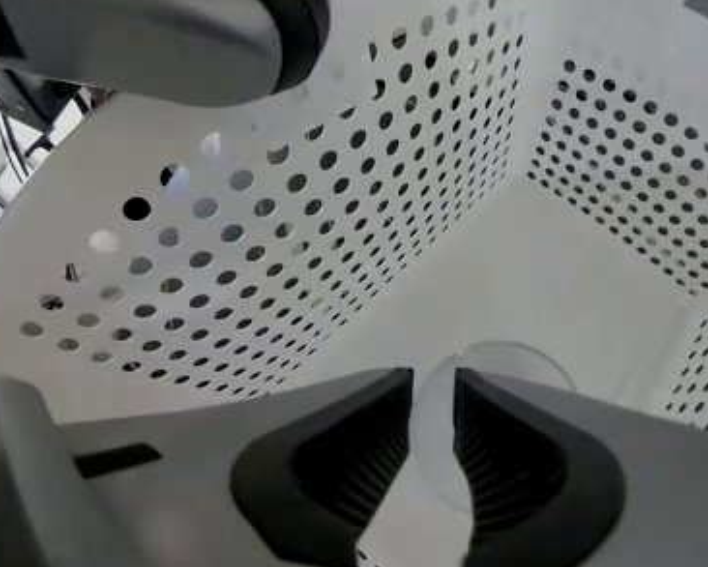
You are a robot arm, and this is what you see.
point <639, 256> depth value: 0.17 m.
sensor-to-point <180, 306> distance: 0.13 m.
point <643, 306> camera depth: 0.17 m.
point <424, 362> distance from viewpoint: 0.23 m.
